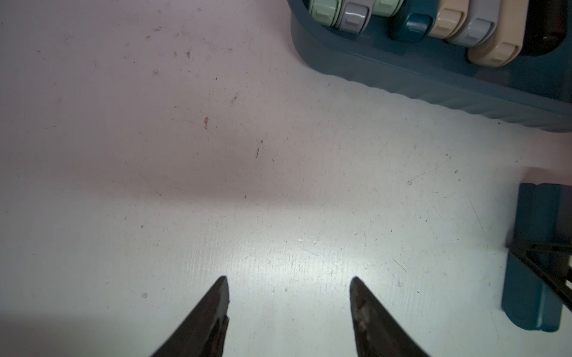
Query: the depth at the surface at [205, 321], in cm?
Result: 6.9 cm from the camera.
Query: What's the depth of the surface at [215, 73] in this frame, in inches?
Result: 7.7 in from the camera.
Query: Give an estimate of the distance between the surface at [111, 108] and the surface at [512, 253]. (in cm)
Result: Roughly 44.1 cm in a straight line.
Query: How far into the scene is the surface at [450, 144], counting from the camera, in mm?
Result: I'd say 219 mm.
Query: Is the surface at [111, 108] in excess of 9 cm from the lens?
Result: Yes
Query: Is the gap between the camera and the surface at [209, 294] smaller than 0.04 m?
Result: No
